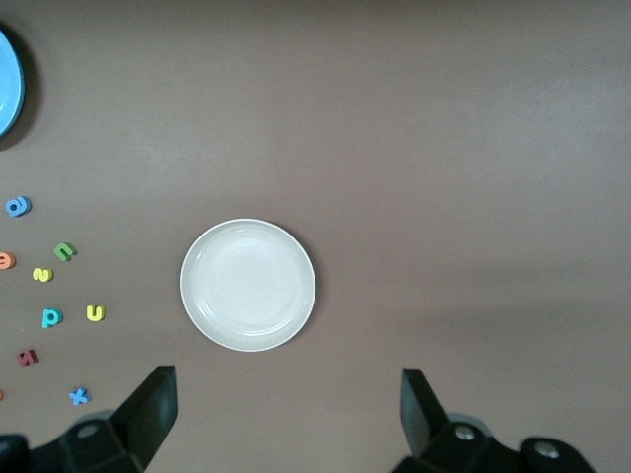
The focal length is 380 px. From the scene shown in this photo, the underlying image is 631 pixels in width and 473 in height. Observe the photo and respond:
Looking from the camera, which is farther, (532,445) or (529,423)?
(529,423)

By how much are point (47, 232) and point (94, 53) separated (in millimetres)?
277

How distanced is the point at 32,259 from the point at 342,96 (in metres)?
0.539

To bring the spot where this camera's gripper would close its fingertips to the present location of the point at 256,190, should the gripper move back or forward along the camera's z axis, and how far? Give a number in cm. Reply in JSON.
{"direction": "forward", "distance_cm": 39.8}

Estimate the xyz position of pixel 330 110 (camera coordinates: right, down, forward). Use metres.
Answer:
(0.018, -0.181, 0.543)

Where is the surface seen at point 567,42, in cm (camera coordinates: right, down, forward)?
(34.1, -26.7, 51.7)

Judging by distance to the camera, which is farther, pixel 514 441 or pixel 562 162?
pixel 514 441

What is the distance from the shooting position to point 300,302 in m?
0.566

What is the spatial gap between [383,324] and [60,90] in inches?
23.34

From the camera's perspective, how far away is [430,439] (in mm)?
113

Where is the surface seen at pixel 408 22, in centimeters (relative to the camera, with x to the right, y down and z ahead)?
(12.5, -29.9, 52.4)

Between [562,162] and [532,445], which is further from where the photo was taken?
[562,162]

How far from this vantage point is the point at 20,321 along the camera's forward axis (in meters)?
0.604

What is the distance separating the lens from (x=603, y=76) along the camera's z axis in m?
0.520

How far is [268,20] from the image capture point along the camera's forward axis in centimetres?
53.3

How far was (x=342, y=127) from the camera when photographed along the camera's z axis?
1.787 feet

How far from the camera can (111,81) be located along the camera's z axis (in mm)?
553

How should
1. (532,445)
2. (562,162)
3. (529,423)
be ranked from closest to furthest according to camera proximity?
(532,445) < (562,162) < (529,423)

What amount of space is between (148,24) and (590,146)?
0.650 meters

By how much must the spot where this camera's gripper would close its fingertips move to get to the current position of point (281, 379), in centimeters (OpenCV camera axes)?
(-4.6, 16.2, 43.1)

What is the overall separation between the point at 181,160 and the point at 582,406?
2.324 ft

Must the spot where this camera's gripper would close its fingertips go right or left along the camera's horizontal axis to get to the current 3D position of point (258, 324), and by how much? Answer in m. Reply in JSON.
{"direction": "left", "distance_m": 0.079}

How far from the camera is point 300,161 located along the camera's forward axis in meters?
0.553

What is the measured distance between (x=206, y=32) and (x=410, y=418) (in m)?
0.573

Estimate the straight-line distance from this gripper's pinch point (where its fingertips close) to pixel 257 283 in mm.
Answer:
418

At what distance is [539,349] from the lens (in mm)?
568

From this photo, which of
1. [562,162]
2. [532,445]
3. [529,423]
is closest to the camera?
[532,445]
